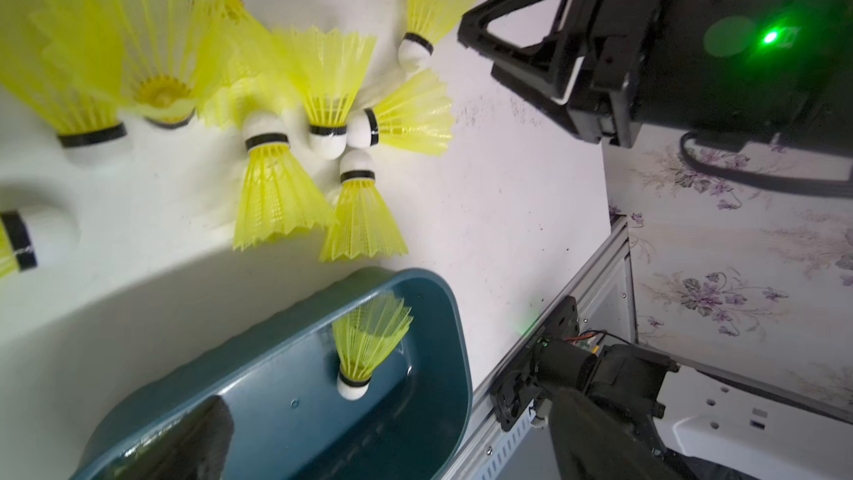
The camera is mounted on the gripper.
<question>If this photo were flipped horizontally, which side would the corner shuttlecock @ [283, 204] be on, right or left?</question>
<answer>right</answer>
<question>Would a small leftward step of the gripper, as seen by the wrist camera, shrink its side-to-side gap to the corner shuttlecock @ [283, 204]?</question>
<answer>yes</answer>
